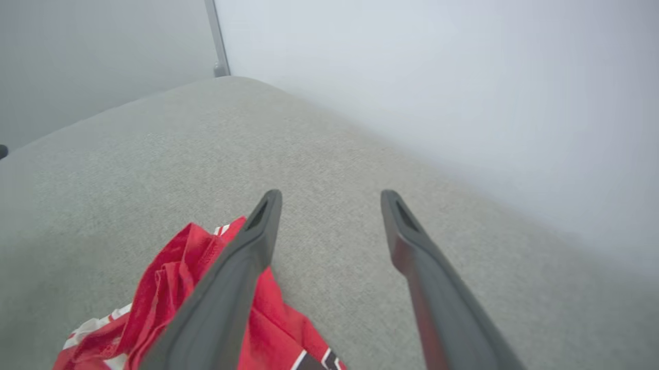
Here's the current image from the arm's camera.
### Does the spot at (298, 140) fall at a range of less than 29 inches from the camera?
Yes.

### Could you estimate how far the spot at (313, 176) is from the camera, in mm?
That's 340 millimetres.

